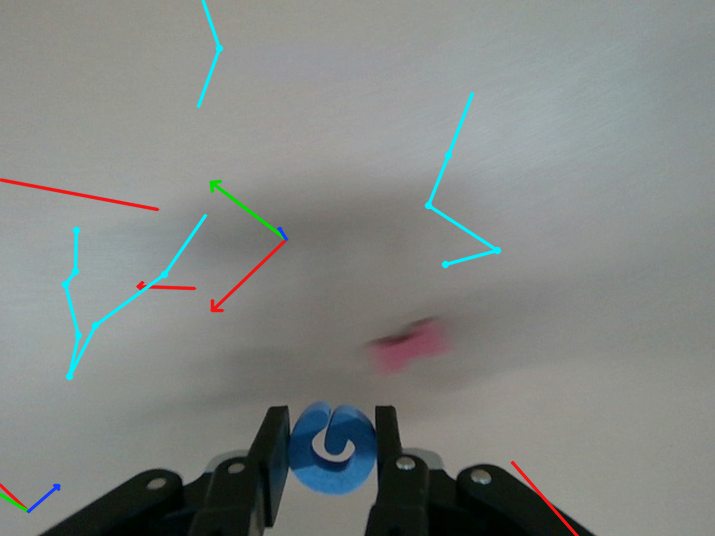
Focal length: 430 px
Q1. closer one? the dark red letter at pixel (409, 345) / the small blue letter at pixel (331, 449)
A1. the small blue letter

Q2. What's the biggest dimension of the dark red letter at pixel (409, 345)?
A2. around 1.5 inches

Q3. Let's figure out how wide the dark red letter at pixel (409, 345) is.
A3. around 0.6 inches

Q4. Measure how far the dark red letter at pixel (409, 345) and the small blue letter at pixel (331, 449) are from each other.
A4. around 2.8 inches

